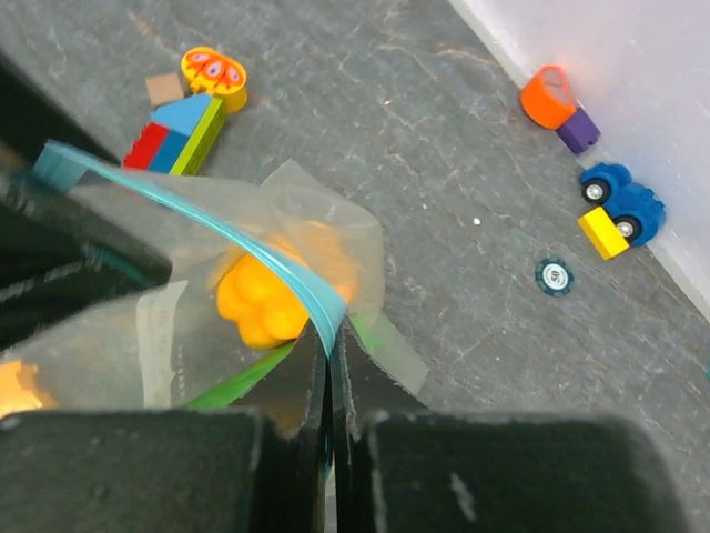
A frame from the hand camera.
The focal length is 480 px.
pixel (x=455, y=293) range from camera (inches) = 18.0
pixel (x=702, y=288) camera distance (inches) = 20.0
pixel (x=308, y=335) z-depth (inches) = 4.7
